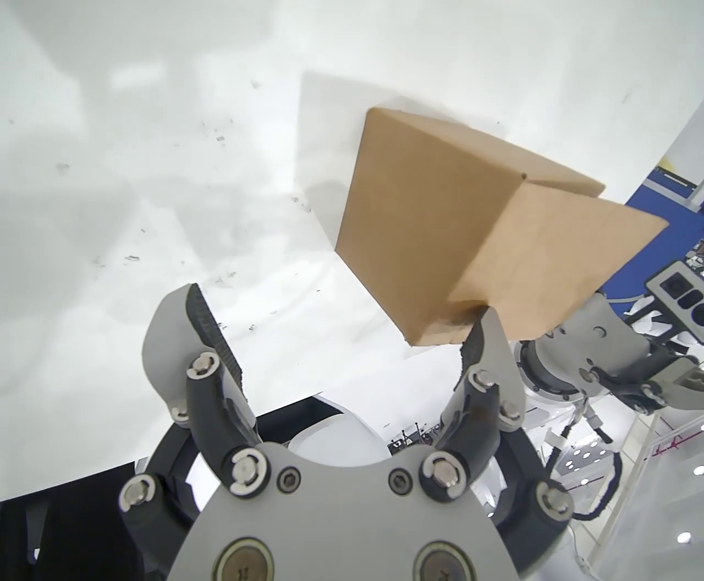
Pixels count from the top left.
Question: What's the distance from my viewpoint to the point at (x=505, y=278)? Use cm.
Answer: 10.7

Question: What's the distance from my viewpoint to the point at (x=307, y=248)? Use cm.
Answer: 15.8

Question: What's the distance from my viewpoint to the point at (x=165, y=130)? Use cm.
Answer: 8.8

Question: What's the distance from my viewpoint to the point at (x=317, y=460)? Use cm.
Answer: 42.7

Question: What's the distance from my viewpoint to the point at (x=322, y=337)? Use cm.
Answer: 23.6

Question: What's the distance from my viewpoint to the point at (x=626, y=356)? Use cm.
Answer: 15.8

